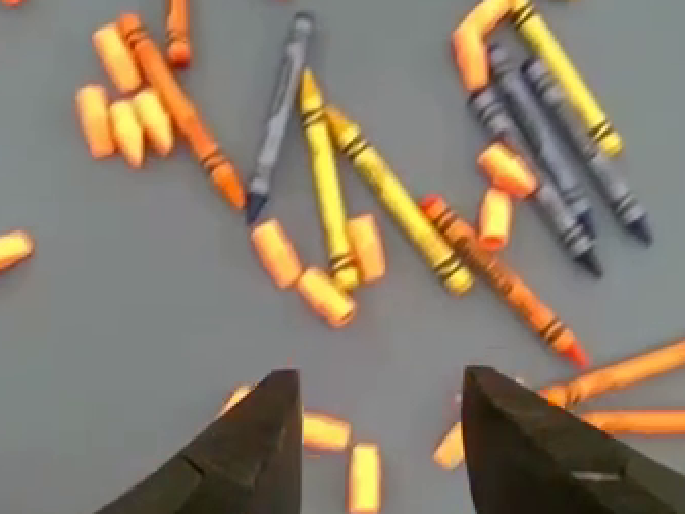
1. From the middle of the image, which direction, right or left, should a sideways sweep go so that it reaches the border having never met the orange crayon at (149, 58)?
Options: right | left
right
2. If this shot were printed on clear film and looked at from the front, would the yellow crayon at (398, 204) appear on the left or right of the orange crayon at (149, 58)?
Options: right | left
right
